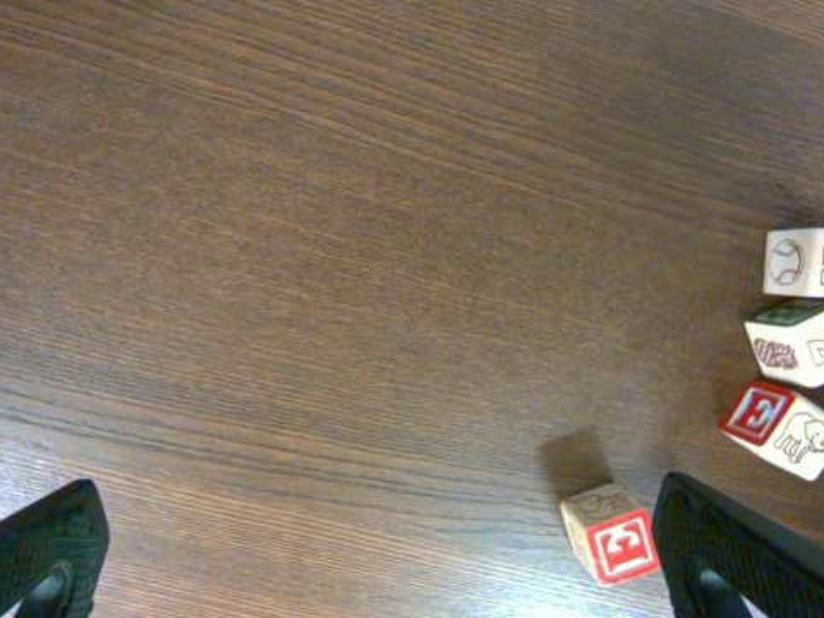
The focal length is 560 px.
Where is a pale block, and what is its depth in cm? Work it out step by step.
Pixel: (804, 333)
Endpoints: (792, 301), (822, 384)
Apparent size = √((822 - 792)² + (384 - 301)²) = 88 px
Actual size ≈ 4.0 cm
Distance from the camera = focal length · actual size / apparent size = 560 · 4.0 / 88 = 25.5 cm
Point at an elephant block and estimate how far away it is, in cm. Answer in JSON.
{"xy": [606, 517], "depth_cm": 24.9}
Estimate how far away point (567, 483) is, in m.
0.27
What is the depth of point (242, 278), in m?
0.26
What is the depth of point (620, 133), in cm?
26.2
